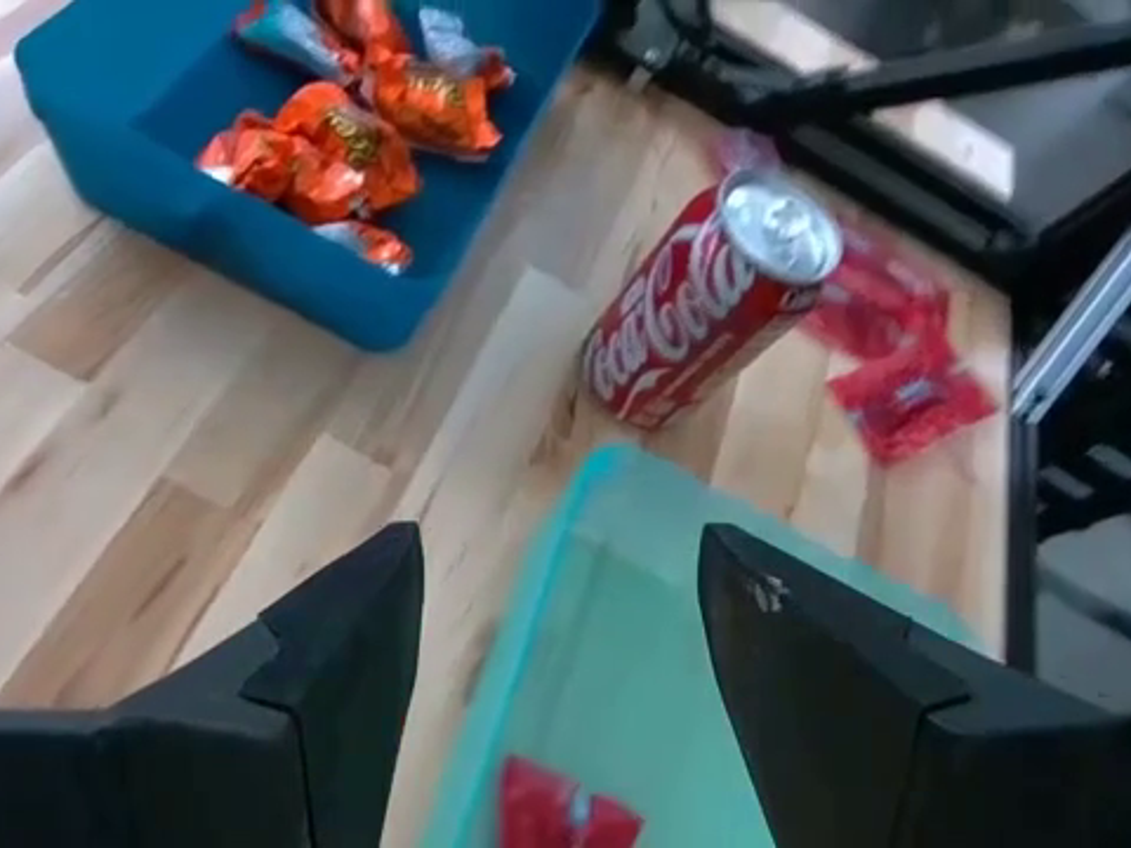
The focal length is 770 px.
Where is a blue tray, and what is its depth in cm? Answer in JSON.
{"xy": [142, 78], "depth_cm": 36.5}
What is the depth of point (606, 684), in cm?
32.2
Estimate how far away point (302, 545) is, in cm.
30.7
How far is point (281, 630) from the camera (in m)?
0.07
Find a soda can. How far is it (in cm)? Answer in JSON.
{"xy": [726, 281], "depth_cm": 28.9}
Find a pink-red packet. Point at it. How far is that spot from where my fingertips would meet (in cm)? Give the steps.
Where the fingertips would meet: pixel (570, 564), depth ≈ 11.0 cm
Pink-red packet: pixel (910, 396), depth ≈ 45.1 cm
Forward = object depth - fingertip depth = 45.1 - 11.0 = 34.1 cm
Right of the fingertips ≈ 23.4 cm
Down from the fingertips ≈ -3.9 cm
Distance = √(forward² + right² + down²) = √(34.1² + 23.4² + (-3.9)²) = 41.5 cm
